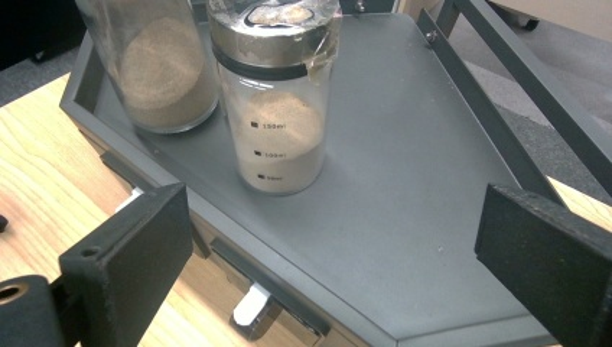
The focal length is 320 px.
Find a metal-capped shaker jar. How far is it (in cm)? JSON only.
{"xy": [277, 109], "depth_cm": 13.7}
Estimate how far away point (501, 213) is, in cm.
8.4
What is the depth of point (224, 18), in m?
0.117
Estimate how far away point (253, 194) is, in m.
0.192
